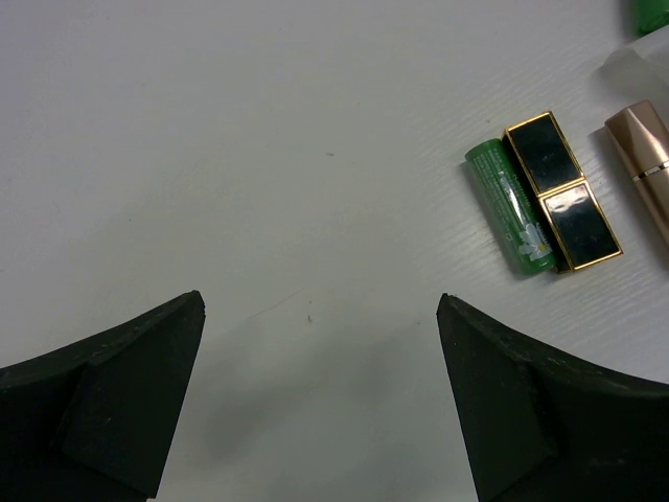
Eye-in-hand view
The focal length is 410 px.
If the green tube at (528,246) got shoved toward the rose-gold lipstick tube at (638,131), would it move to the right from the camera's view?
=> yes
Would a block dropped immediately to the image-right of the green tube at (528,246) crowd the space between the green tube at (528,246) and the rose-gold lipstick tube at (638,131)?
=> yes
